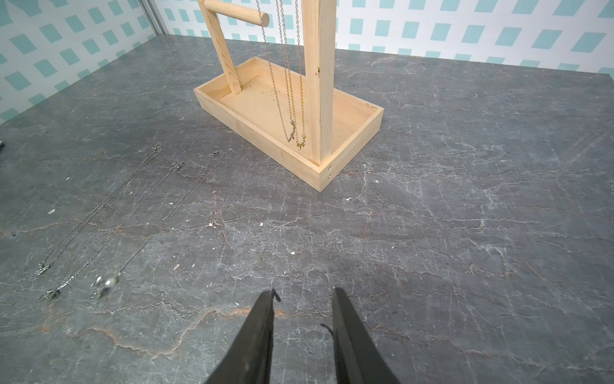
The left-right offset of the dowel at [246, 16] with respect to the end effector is 3.1 in to the left.
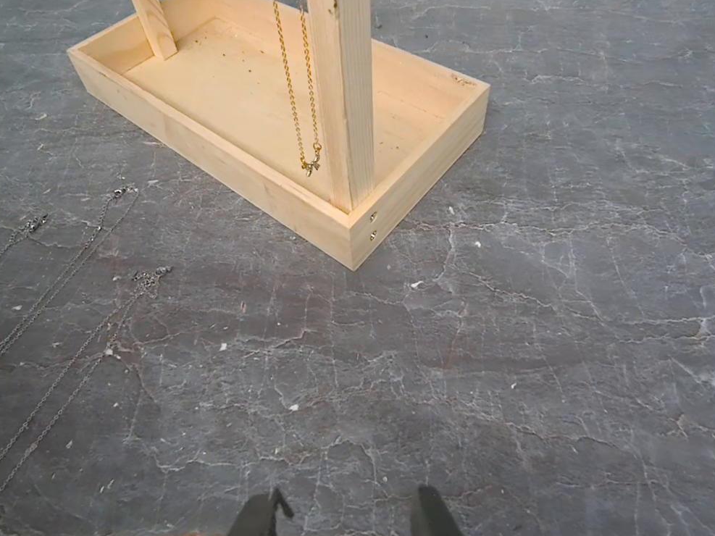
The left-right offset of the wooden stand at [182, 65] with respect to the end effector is 5.9 in to the left.
